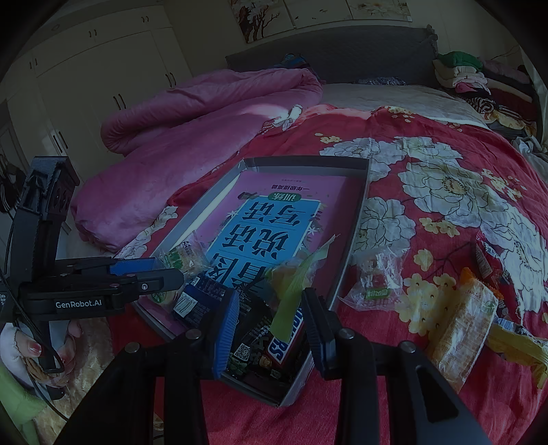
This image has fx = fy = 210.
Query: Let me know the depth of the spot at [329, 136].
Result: Estimated at 41.5 cm.
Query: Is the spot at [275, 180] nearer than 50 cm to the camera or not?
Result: yes
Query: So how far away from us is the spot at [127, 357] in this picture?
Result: The depth is 5.5 cm.
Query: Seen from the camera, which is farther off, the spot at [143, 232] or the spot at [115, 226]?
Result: Looks like the spot at [143, 232].
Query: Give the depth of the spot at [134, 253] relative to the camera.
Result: 32.7 cm or so.
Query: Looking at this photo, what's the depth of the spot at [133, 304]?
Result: 20.1 cm from the camera.
